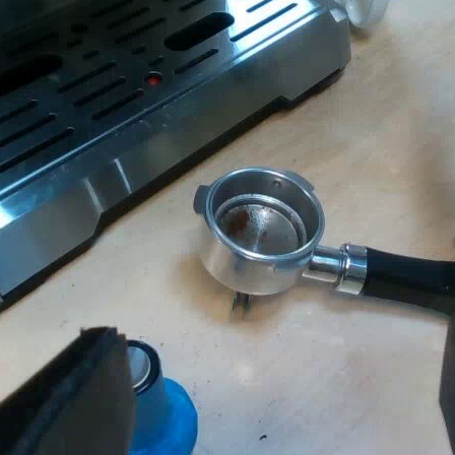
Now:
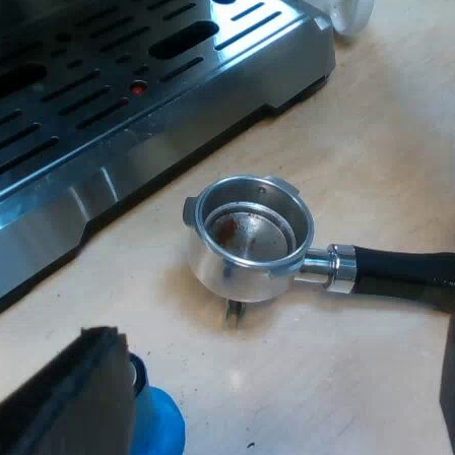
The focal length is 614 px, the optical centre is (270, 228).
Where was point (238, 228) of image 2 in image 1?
[250, 220]
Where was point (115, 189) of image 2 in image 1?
[128, 181]
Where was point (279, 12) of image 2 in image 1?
[295, 4]
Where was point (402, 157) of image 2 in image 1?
[417, 151]
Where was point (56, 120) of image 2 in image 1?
[71, 111]
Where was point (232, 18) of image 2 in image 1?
[247, 10]
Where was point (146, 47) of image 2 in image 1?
[162, 38]
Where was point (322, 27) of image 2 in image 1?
[338, 20]
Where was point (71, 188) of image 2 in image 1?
[86, 179]
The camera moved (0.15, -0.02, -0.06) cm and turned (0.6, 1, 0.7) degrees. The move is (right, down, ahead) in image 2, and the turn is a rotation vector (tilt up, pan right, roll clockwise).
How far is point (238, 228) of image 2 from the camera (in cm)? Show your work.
In image 1: (250, 220)
Lens distortion: small
Without the rotation = (250, 220) rotated by (-0.6, -1, -0.7) degrees = (239, 227)
Parallax in x = 239 - 238 = 1 px, too small to triangulate
Depth by eye ~ 31.8 cm
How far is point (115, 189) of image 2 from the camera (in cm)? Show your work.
In image 1: (128, 181)
Lens distortion: small
Without the rotation = (128, 181) rotated by (-0.6, -1, -0.7) degrees = (116, 189)
Parallax in x = 116 - 115 = 1 px, too small to triangulate
Depth by eye ~ 34.3 cm
